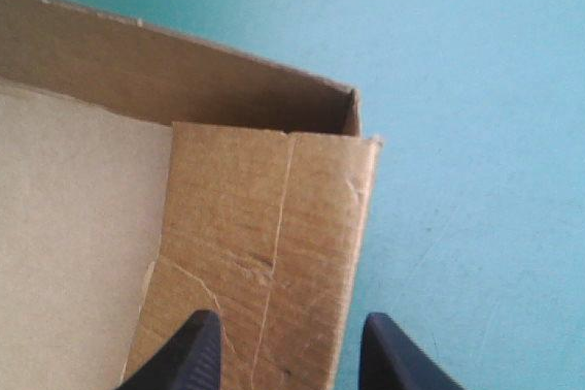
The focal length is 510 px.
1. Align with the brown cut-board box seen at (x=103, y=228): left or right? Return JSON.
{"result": "left"}
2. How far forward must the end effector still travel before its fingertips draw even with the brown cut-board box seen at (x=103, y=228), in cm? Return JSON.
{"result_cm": 12.6}
